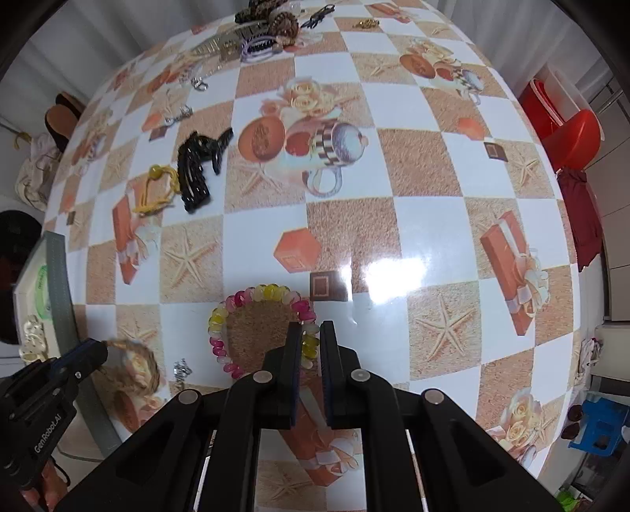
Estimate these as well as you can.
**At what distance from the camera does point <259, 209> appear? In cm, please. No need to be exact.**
Approximately 18 cm.

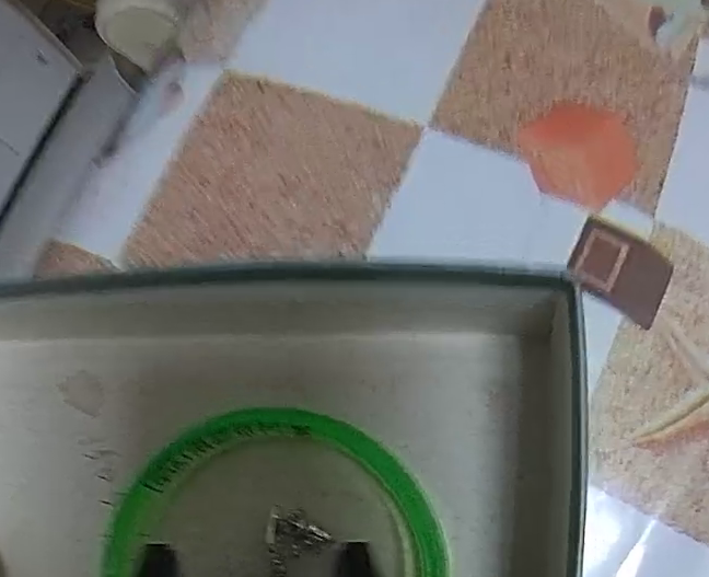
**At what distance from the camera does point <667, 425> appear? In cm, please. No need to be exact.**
Approximately 14 cm.

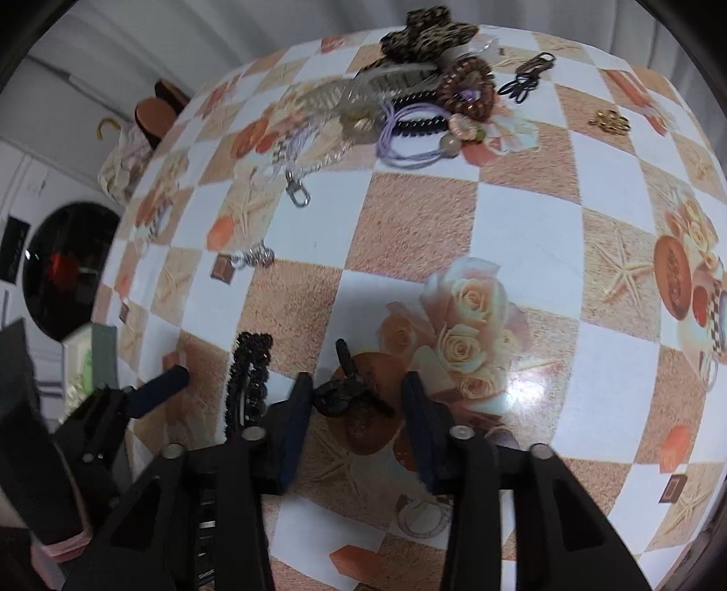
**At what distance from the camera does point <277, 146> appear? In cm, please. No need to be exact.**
Approximately 20 cm.

